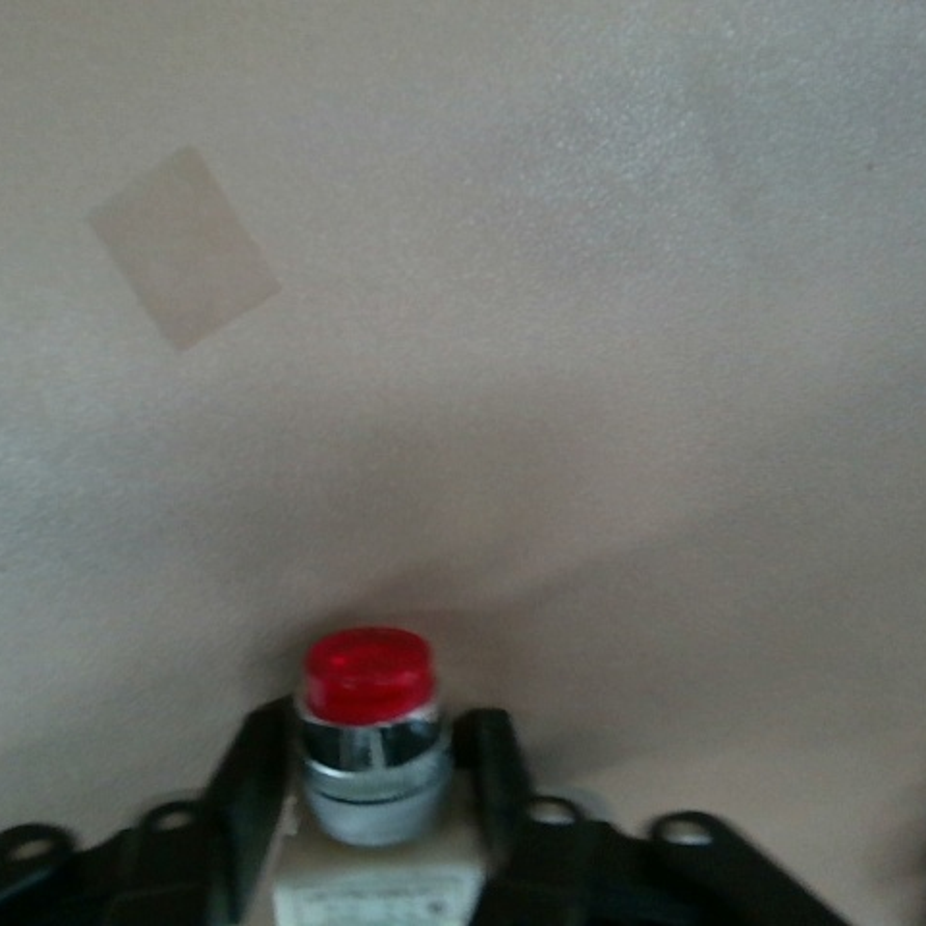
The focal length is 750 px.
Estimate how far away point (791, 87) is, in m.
0.127
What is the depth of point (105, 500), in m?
0.143
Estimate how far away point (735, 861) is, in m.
0.102
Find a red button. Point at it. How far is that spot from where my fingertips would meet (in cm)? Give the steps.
Where the fingertips would meet: at (379, 754), depth ≈ 16.4 cm
Red button: at (367, 674), depth ≈ 13.0 cm
Forward = object depth - fingertip depth = 13.0 - 16.4 = -3.4 cm
Right of the fingertips ≈ 0.0 cm
Down from the fingertips ≈ -2.7 cm
Total distance = √(forward² + right² + down²) = √((-3.4)² + 0.0² + (-2.7)²) = 4.3 cm
